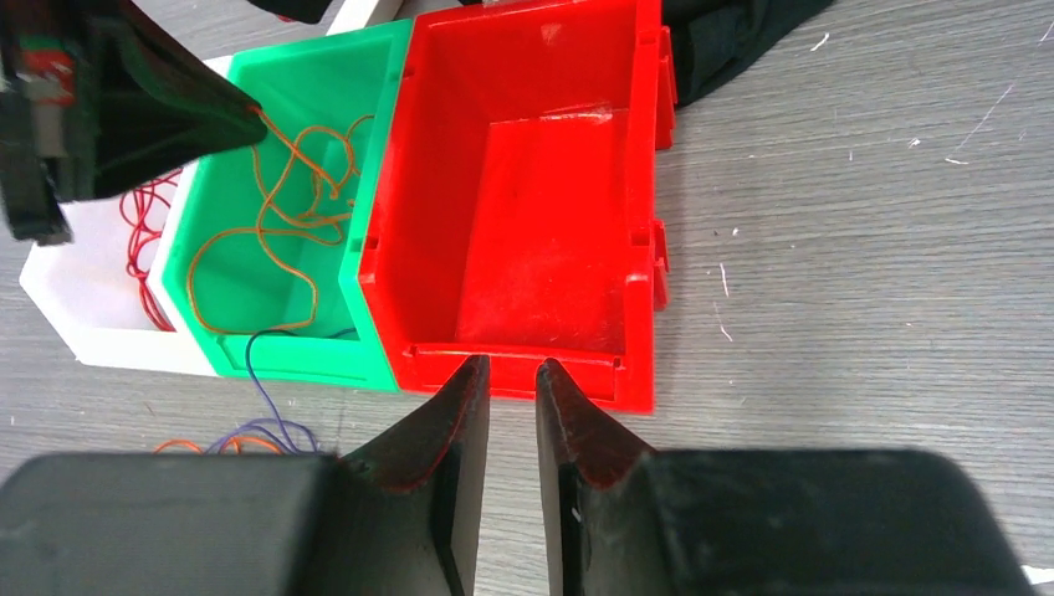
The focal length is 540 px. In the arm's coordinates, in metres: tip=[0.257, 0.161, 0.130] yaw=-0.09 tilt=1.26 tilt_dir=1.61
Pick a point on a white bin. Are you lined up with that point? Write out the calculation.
White bin: at (75, 311)
Spot straight below the gripper: (603, 426)
Error right in the picture ≈ -0.316 m
Error up in the picture ≈ 0.079 m
Picture right, in the arm's axes = (cos(yaw), sin(yaw)) = (cos(-0.09), sin(-0.09)) = (0.996, -0.090)
Picture up, in the arm's axes = (-sin(yaw), cos(yaw)) = (0.090, 0.996)
Move = error right · picture right + error up · picture up = -0.316 · (0.996, -0.090) + 0.079 · (0.090, 0.996) = (-0.308, 0.107) m
Goal = tip + move = (0.257, 0.161) + (-0.308, 0.107) = (-0.051, 0.268) m
Length of the move = √((-0.308)² + 0.107²) = 0.326 m
Lined up (within 0.02 m)? 0.326 ≥ 0.02, so no
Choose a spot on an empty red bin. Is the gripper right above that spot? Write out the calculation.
Empty red bin: at (535, 199)
Spot straight below the gripper: (603, 426)
Error right in the picture ≈ -0.029 m
Error up in the picture ≈ 0.126 m
Picture right, in the arm's axes = (cos(yaw), sin(yaw)) = (cos(-0.09), sin(-0.09)) = (0.996, -0.090)
Picture up, in the arm's axes = (-sin(yaw), cos(yaw)) = (0.090, 0.996)
Move = error right · picture right + error up · picture up = -0.029 · (0.996, -0.090) + 0.126 · (0.090, 0.996) = (-0.018, 0.128) m
Goal = tip + move = (0.257, 0.161) + (-0.018, 0.128) = (0.239, 0.289) m
Length of the move = √((-0.018)² + 0.128²) = 0.129 m
Lined up (within 0.02 m)? 0.129 ≥ 0.02, so no
